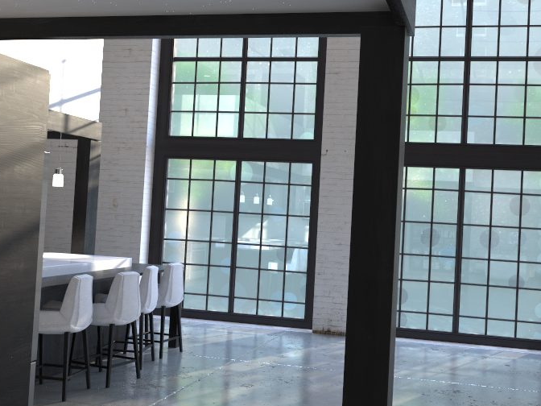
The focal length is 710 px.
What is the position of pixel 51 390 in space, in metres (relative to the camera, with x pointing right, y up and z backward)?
(-1.75, -1.50, -5.85)

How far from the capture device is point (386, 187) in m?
2.48

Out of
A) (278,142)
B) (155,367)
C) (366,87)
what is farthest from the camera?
(278,142)

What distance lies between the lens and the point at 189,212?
10053 mm

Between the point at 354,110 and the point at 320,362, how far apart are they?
335 centimetres

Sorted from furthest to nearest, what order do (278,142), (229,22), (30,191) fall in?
(278,142), (30,191), (229,22)

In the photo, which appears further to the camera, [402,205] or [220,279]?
[220,279]

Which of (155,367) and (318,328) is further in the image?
(318,328)

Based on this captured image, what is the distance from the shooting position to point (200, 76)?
10.1 meters

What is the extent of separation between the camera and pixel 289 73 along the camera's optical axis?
9682 mm

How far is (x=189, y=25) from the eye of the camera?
2859 millimetres

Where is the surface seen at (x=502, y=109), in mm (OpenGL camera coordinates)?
(2932, 1184, -8850)

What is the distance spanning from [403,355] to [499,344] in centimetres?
160

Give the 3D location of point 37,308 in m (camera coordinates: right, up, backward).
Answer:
(-1.21, -0.55, -3.80)

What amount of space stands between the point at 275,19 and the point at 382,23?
415 millimetres

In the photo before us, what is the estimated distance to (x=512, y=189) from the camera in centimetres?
880

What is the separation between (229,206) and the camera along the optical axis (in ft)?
32.4

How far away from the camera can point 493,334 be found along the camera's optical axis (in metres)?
8.81

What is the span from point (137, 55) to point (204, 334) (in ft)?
13.2

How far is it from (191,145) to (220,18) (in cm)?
725

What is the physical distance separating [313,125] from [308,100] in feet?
1.14

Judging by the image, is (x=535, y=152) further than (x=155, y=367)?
Yes

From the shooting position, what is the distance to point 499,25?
8.88m
